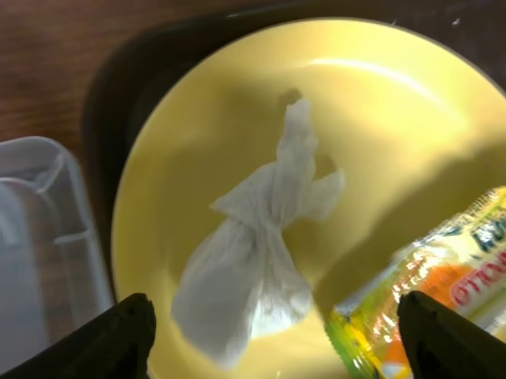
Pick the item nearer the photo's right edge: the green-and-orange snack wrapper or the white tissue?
the green-and-orange snack wrapper
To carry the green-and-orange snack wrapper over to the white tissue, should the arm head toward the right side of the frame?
no
